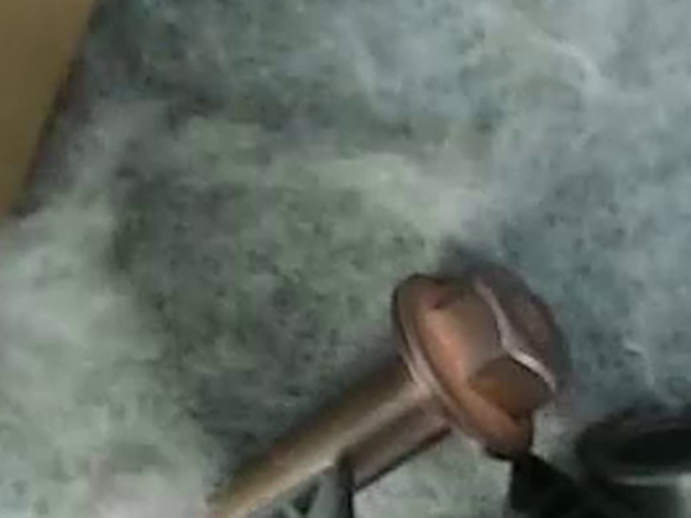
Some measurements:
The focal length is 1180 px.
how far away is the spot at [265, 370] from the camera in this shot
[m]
Approximately 0.129 m.
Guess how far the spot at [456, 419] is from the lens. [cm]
Approximately 11.3 cm.
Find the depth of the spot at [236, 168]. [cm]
Approximately 12.2 cm.
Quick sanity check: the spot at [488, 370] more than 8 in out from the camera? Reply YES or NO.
NO.
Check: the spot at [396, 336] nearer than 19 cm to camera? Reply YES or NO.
YES.
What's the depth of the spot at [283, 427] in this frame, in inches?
Approximately 5.2 in.
